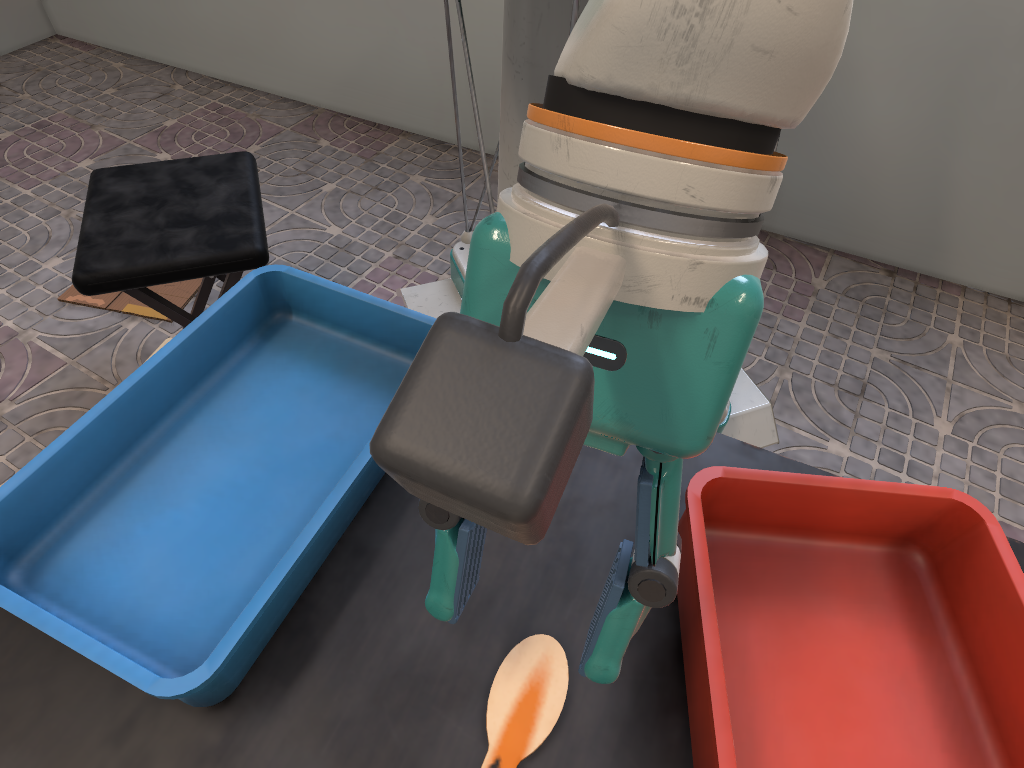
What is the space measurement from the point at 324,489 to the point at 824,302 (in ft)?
4.53

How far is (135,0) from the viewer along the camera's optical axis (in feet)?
6.24

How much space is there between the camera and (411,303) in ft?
3.65

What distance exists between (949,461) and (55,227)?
6.518 feet

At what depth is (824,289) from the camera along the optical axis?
1.44m

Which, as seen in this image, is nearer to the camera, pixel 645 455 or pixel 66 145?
pixel 645 455

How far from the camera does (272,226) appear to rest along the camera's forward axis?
1.50 meters

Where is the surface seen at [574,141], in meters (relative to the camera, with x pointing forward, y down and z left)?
(0.128, -0.051, -0.013)

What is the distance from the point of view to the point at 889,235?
1456 mm

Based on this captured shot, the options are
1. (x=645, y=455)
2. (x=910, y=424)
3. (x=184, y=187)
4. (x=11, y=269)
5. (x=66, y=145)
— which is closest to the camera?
(x=645, y=455)

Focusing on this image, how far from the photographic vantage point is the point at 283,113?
1.86 meters

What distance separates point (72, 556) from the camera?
11.41 inches

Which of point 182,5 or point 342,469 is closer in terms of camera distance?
point 342,469

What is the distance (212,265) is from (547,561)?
77.5 cm

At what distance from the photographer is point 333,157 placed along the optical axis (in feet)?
5.61

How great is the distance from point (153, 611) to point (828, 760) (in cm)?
29.5

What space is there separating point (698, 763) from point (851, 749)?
0.07 m

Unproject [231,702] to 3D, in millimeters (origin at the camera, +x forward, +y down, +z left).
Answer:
(256, 133, 117)

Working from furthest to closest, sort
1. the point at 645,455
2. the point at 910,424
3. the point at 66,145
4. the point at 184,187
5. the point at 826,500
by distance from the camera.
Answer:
the point at 66,145, the point at 910,424, the point at 184,187, the point at 826,500, the point at 645,455

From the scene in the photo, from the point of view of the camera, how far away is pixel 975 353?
1.32 meters

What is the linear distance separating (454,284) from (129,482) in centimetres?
87.2

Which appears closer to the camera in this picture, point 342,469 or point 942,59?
point 342,469

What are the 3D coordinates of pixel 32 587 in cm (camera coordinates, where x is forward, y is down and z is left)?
(28.0, 9.3, 21.9)
